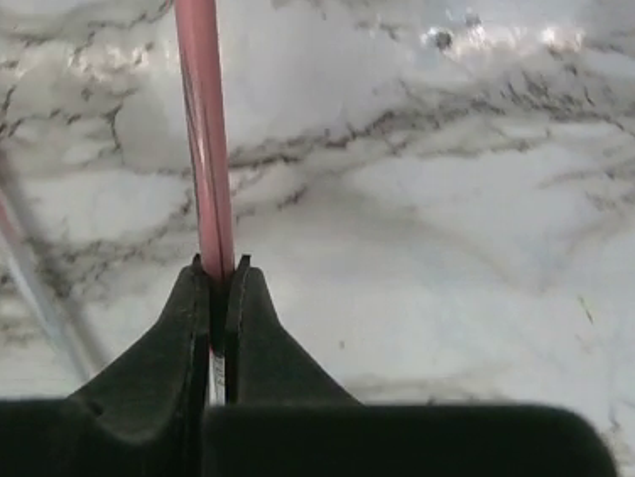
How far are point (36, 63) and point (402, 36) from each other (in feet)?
0.311

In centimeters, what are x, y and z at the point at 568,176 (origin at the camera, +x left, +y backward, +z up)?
(-6.6, -18.2, 1.7)

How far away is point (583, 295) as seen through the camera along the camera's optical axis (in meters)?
0.207

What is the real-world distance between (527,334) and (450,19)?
0.352 feet

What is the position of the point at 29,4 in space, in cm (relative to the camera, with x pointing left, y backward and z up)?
(7.2, -15.6, 5.8)

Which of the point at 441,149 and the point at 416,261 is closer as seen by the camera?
the point at 441,149

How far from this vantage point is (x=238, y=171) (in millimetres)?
185

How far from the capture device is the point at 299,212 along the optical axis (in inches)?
7.57

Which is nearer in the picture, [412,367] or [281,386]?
[281,386]

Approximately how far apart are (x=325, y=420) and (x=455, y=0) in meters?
0.140

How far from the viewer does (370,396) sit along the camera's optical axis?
9.42 inches

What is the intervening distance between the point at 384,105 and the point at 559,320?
9.3 cm

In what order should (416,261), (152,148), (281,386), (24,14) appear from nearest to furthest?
(281,386) < (24,14) < (152,148) < (416,261)

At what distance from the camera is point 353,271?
0.672 feet

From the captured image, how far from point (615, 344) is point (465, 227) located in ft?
0.222

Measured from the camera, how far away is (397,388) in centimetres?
23.6

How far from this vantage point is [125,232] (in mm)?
199

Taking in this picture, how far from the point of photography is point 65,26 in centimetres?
16.0

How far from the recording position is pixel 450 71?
165mm

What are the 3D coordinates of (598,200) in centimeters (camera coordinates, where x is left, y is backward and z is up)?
(-7.6, -18.6, 1.1)

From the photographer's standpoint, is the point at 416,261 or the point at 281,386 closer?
the point at 281,386

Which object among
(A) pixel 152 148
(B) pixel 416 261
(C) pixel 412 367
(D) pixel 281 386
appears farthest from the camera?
(C) pixel 412 367

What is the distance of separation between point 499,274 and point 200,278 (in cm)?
10.5
